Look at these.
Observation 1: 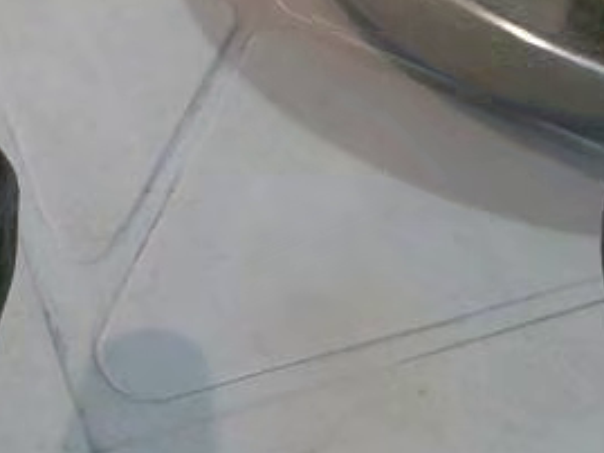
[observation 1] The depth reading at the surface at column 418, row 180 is 19.4 centimetres.
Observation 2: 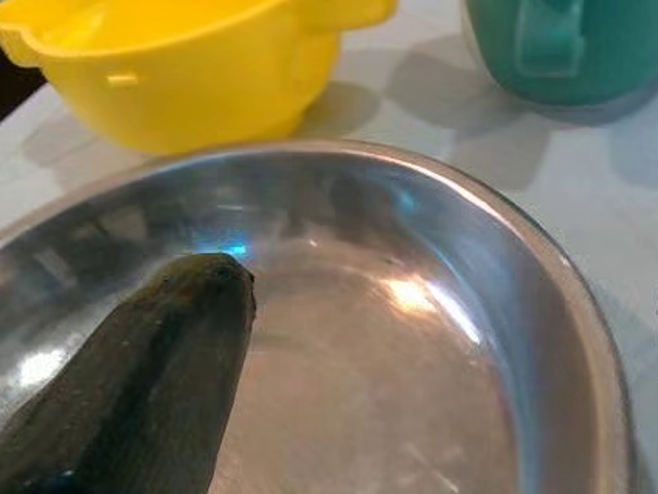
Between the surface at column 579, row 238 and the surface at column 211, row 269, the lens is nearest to the surface at column 211, row 269.
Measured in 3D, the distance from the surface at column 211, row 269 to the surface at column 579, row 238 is 11.9 centimetres.
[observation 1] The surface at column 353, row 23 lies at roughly 22.5 centimetres from the camera.
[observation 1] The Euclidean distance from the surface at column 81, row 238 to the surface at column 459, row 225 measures 7.5 centimetres.
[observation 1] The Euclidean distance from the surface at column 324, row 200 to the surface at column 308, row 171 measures 0.8 centimetres.
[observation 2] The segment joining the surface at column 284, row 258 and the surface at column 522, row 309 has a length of 7.2 centimetres.
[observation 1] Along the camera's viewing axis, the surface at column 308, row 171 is 18.7 centimetres out.
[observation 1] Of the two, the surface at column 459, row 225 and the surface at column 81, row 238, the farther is the surface at column 459, row 225.
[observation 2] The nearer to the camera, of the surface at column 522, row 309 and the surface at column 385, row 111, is the surface at column 522, row 309.
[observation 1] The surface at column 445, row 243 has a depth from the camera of 18.3 centimetres.
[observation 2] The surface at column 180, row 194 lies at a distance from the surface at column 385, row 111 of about 9.6 centimetres.
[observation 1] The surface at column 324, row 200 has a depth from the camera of 18.3 centimetres.
